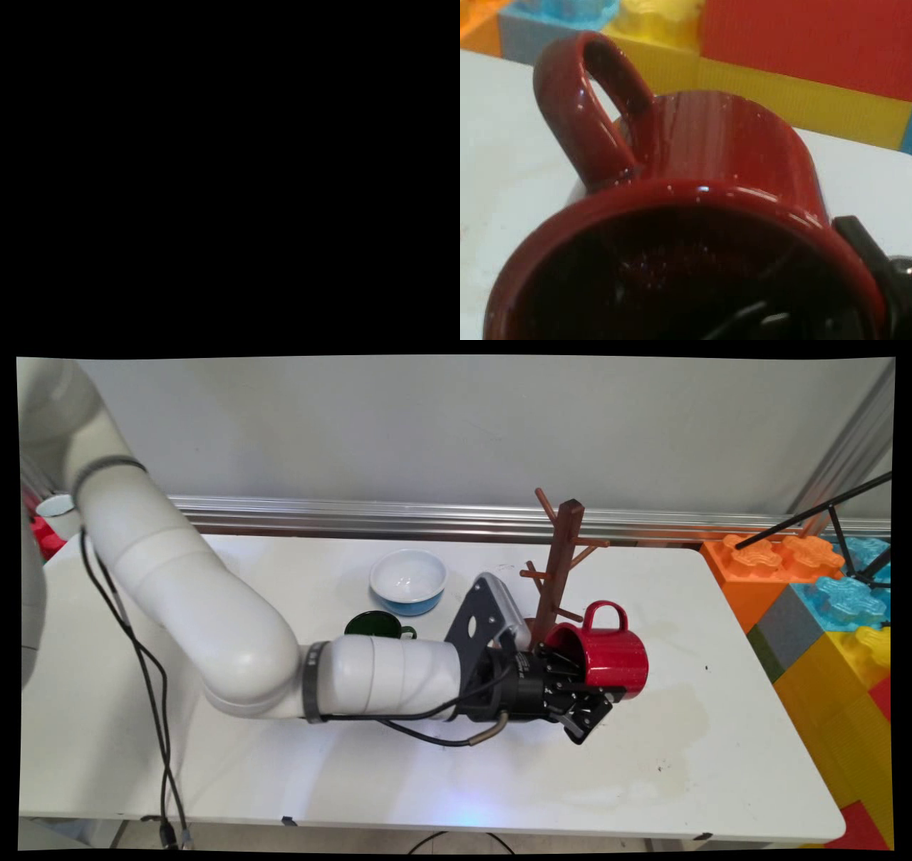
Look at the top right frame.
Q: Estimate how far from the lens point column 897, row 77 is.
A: 79.7cm
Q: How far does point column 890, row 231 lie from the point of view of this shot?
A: 48.3cm
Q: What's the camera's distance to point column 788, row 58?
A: 81.8cm
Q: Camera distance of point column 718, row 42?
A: 83.3cm
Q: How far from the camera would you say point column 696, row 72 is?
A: 87.1cm
